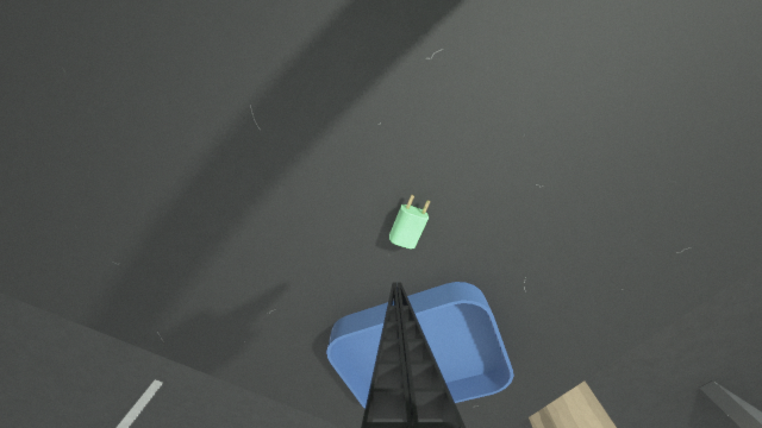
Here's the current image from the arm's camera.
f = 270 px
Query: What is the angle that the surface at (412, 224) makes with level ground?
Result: 0°.
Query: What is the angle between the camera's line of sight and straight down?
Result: 25°.
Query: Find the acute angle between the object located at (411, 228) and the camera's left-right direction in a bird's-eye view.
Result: 71°.
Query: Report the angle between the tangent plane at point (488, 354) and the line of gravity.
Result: 90°.
